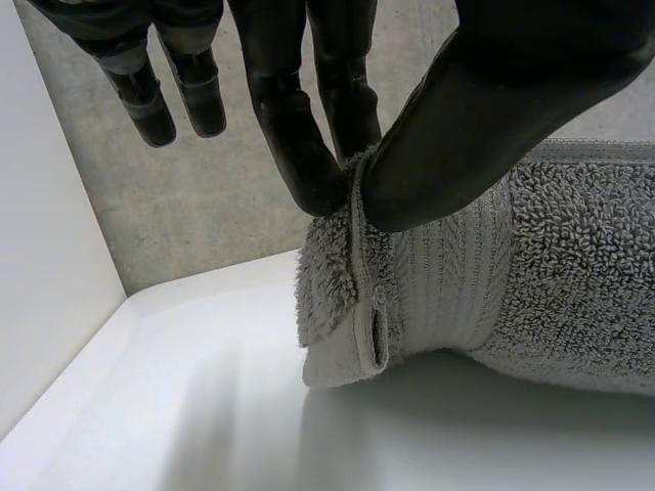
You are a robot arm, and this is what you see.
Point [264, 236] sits 66.9 cm from the camera.
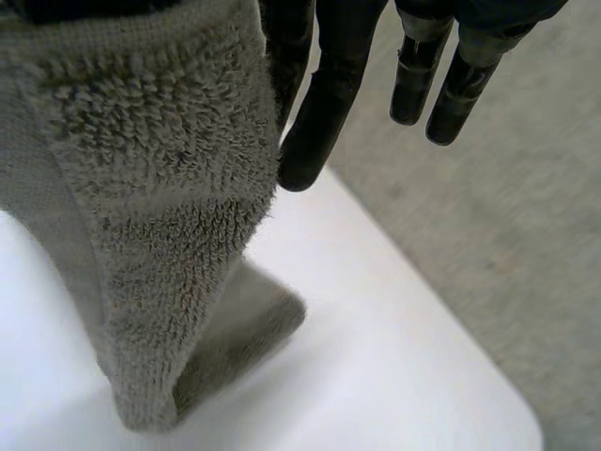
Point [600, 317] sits 53.8 cm from the camera.
